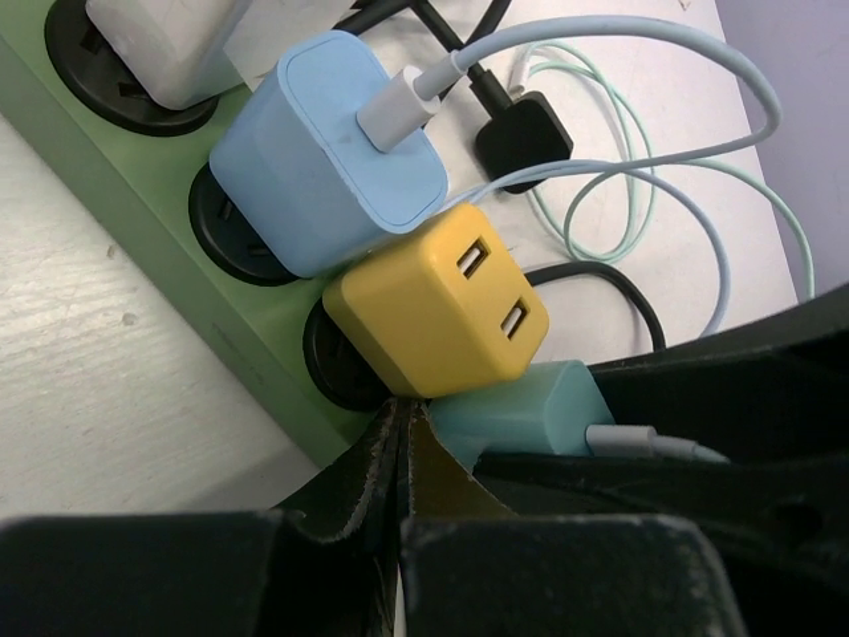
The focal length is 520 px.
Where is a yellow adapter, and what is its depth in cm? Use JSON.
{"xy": [441, 311], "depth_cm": 11.2}
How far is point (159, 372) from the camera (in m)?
0.139
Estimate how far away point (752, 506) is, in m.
0.084
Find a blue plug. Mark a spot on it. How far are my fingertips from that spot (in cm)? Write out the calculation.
Where the fingertips would meet: at (404, 408), depth ≈ 14.8 cm
Blue plug: at (325, 198), depth ≈ 10.6 cm
Forward = object depth − fingertip depth = 10.6 − 14.8 = -4.2 cm
Right of the fingertips ≈ -1.4 cm
Down from the fingertips ≈ -5.0 cm
Distance = √(forward² + right² + down²) = √((-4.2)² + (-1.4)² + (-5.0)²) = 6.7 cm
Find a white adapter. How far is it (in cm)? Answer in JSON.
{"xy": [190, 49], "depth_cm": 10.5}
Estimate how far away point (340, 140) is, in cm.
10.1
